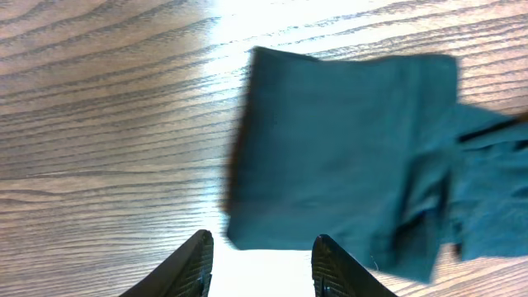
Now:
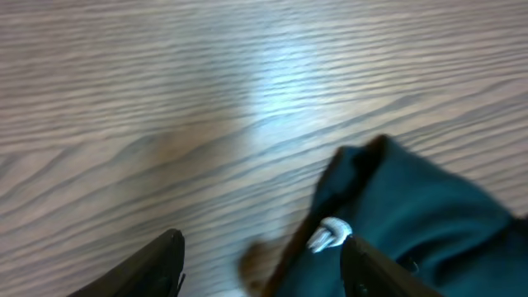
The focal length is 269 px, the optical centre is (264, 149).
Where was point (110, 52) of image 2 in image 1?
out of view
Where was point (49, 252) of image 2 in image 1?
[145, 84]
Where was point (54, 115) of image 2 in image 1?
out of view
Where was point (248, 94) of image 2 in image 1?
out of view
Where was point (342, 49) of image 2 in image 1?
out of view
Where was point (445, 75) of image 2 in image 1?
out of view
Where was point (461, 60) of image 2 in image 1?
out of view
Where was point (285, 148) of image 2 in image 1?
[398, 11]
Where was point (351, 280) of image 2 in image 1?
on the gripper
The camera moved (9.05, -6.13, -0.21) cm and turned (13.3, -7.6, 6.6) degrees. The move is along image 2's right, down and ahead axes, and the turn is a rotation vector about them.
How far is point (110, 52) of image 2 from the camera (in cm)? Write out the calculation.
Same point in image 1: out of view, so can't triangulate
Depth ~ 16.5 cm
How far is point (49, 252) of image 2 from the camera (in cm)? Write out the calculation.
Same point in image 1: (145, 84)
Lens distortion: small
Without the rotation = (145, 84) rotated by (-13.3, 7.6, -6.6) degrees = (185, 160)
Parallax in x = 185 - 49 = 136 px
Pixels from centre = 185 - 264 = -79 px
Depth = (focal length * move right - pixels from centre * move ahead) / parallax = (269 * 9.05 - (-79) * (-0.21)) / 136 = (2434.45 - 16.59) / 136 = 2417.86 / 136 = 17.8 cm
